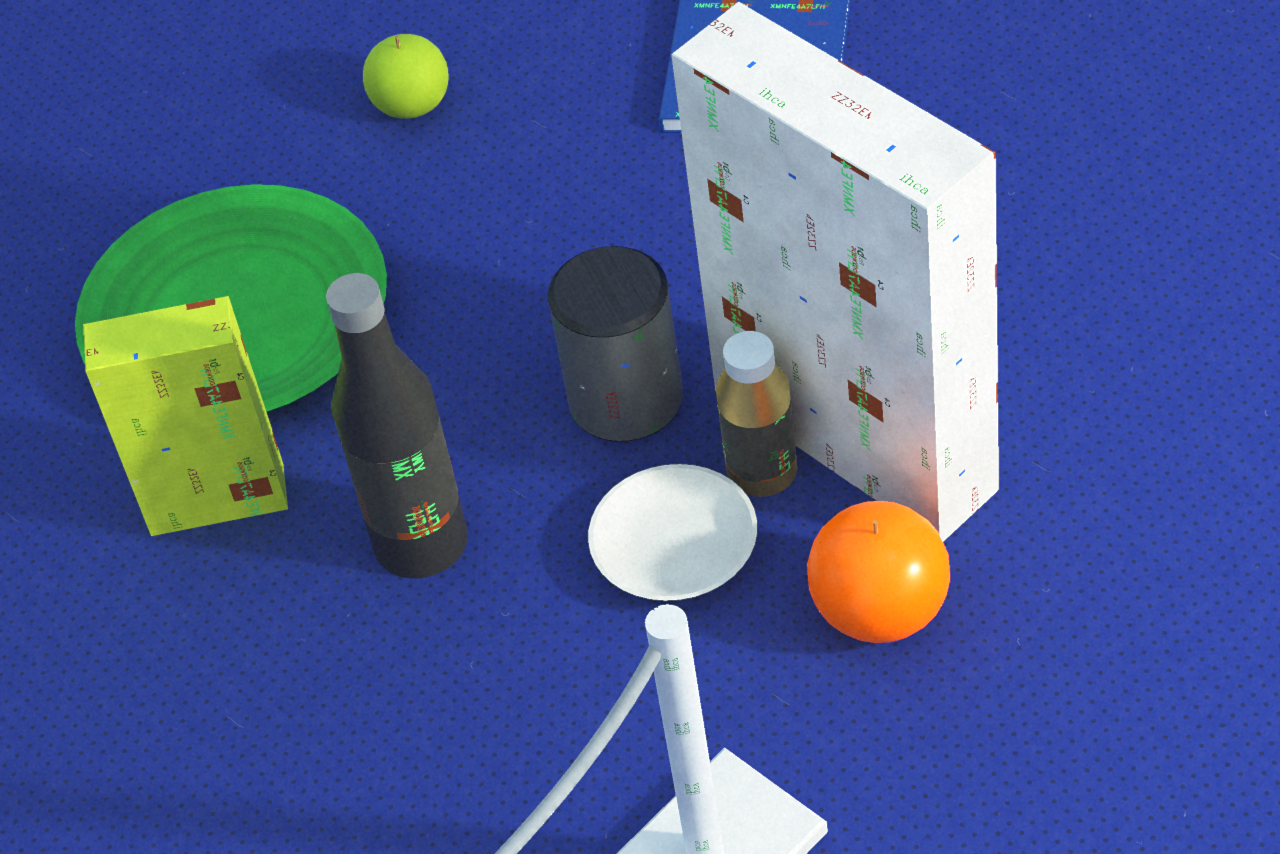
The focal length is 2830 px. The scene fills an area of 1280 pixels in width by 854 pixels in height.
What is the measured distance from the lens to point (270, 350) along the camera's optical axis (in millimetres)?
1866

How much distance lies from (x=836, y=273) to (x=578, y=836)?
353mm

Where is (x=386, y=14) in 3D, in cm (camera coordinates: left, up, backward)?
(18.5, 30.2, -206.7)

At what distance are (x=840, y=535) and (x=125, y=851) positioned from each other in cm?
45.3

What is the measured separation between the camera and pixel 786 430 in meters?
1.72

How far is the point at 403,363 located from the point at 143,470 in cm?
21.0

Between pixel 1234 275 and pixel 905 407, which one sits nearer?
pixel 905 407

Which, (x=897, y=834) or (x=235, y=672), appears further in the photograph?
(x=235, y=672)

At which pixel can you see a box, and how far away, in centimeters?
(186, 415), 170.1 centimeters

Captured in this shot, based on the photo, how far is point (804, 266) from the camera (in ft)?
5.32

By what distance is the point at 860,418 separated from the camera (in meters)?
1.69

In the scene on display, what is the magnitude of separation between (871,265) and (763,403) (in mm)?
154

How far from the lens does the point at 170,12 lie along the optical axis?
2093 mm

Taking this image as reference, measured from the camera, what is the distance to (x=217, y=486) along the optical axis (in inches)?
69.12

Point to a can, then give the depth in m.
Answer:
(616, 343), 1.712 m

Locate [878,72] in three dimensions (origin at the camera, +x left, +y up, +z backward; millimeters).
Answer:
(-167, 248, -1976)

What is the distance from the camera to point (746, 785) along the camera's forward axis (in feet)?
5.26

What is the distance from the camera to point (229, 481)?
5.754 ft

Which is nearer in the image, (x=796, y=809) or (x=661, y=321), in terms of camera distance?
(x=796, y=809)
